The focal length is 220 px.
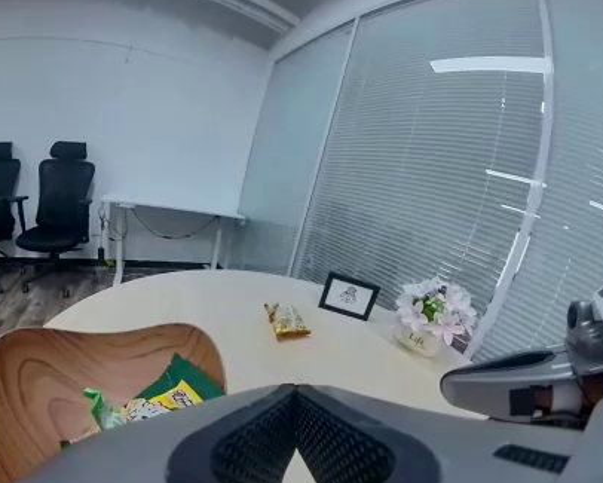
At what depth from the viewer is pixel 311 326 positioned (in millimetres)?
504

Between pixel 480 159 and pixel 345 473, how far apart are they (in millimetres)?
1001

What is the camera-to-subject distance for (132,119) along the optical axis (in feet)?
5.346

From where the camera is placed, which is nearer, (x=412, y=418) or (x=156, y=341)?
(x=412, y=418)

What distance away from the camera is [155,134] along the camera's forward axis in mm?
1759

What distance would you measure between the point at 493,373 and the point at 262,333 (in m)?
0.388

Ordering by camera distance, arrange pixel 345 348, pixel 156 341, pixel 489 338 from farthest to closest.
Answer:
pixel 489 338 > pixel 345 348 > pixel 156 341

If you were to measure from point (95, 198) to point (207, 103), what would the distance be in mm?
1336

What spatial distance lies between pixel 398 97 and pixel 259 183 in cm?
129.3

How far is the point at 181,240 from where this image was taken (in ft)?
6.626

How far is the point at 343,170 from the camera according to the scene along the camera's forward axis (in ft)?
4.042

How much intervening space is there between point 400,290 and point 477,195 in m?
0.480

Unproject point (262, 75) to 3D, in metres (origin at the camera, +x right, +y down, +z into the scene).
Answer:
(-0.383, -1.723, 2.078)

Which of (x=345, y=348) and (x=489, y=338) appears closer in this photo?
(x=345, y=348)

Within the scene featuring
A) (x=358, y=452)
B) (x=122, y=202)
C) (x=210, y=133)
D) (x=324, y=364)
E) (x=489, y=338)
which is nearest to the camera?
(x=358, y=452)

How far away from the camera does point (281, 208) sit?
1645mm

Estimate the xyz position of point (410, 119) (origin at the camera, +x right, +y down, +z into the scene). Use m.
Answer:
(0.497, -0.572, 0.945)

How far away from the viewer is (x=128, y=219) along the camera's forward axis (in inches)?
66.53

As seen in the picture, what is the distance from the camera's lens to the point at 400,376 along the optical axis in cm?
38.4

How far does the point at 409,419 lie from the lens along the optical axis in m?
0.060

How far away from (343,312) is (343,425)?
0.584 m

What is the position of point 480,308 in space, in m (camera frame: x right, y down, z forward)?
(0.629, 0.212, 0.645)
